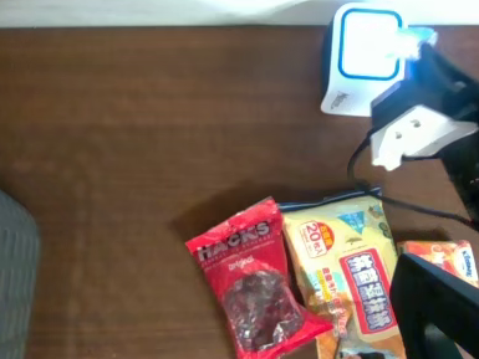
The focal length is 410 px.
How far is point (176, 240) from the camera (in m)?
0.50
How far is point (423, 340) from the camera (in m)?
0.08
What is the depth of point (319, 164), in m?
0.53
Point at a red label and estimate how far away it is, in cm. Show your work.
Position in the image: (362, 266)
Opposite edges: (358, 252), (382, 330)
Span in pixels = sqrt((382 - 358)^2 + (330 - 252)^2) = 82 px
Actual span: about 8.4 cm
Distance from the camera = focal length * actual span / span in pixels = 410 * 8.4 / 82 = 42.0 cm
